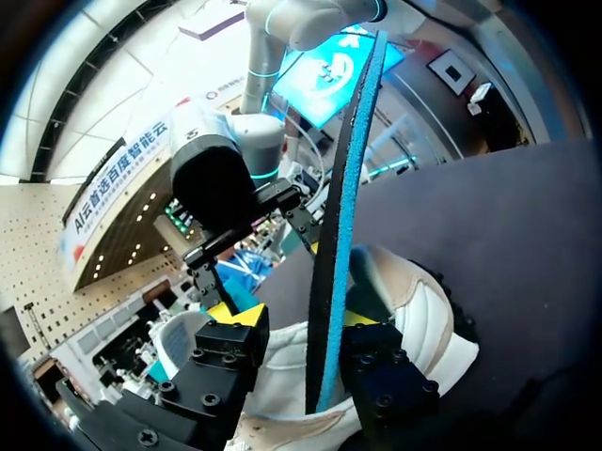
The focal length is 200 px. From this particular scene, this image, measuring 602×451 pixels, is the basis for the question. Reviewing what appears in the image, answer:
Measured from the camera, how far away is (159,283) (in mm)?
5623

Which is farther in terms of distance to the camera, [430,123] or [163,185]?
[163,185]

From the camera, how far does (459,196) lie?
232 mm

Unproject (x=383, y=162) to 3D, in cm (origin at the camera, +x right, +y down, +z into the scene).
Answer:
(174.1, -141.7, 371.3)

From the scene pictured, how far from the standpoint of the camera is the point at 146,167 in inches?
198.98

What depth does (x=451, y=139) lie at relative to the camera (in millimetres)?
1205

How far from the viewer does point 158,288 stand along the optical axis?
5.254 metres

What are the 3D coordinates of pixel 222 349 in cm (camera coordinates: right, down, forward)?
(-3.2, 4.9, 6.6)

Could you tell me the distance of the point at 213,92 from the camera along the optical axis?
17.577ft

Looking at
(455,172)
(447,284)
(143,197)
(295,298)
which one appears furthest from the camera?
(143,197)

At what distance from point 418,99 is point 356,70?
561 mm

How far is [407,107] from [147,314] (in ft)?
25.456

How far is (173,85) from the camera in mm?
3742

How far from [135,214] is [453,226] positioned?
786.2 cm

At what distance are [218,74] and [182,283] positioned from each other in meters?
7.625

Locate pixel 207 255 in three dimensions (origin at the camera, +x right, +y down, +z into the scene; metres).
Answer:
(-0.090, 0.024, 0.179)

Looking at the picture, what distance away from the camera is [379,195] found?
573 millimetres

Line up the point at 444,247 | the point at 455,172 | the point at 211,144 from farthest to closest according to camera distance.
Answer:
the point at 455,172
the point at 444,247
the point at 211,144

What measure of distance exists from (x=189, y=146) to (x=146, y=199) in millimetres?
7595

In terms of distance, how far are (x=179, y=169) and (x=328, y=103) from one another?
1.443 metres

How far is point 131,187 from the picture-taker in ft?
15.490

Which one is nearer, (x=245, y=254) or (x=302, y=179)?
(x=245, y=254)

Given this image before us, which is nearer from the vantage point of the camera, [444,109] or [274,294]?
[274,294]
